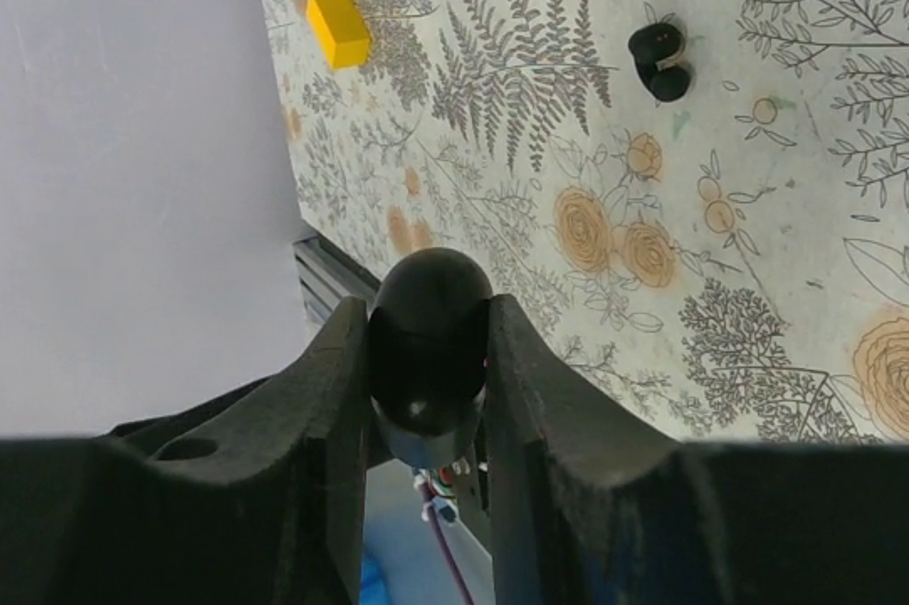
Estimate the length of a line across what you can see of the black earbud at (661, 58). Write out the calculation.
True span ≈ 2.6 cm
Opposite edges: (650, 26), (676, 100)
Span in the image = √((676 - 650)² + (100 - 26)²) = 78 px
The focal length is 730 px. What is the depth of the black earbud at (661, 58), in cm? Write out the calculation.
Depth = focal length · true span / span in the image = 730 · 2.6 / 78 = 24.3 cm
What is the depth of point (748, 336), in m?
0.250
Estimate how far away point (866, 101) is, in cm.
19.1
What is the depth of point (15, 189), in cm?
67.2
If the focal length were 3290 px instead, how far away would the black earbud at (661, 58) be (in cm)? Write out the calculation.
Depth = focal length · true span / span in the image = 3290 · 2.6 / 78 = 109.7 cm
